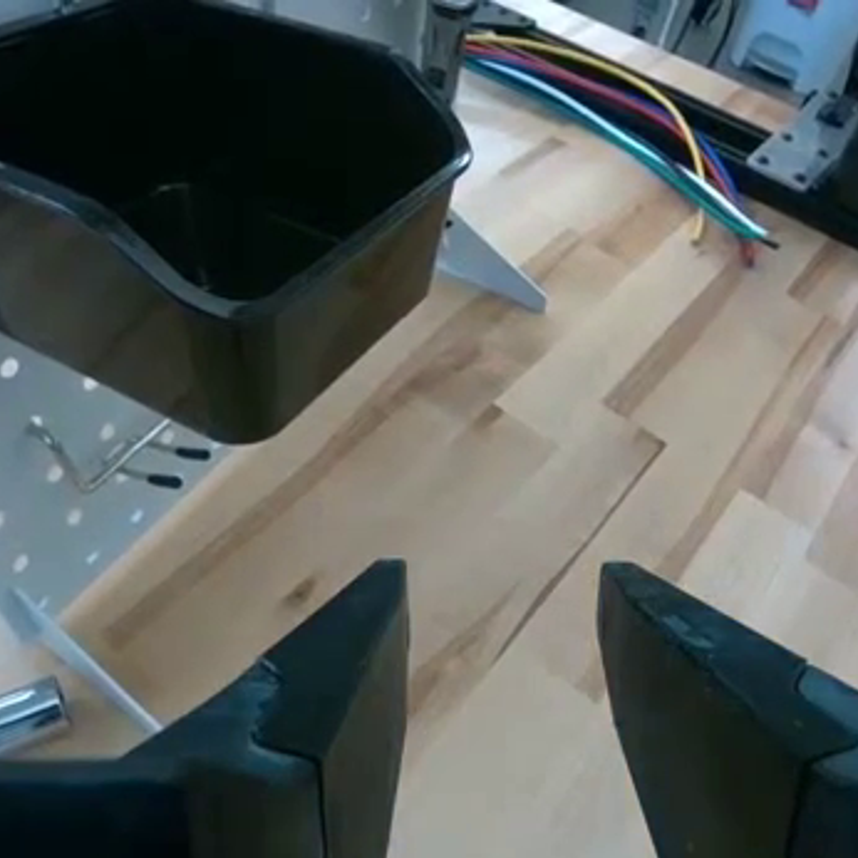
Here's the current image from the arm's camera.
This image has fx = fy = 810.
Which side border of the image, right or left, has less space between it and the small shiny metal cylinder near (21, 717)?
left
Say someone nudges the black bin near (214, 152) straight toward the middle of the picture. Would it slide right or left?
right
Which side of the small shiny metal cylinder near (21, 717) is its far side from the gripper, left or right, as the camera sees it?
left
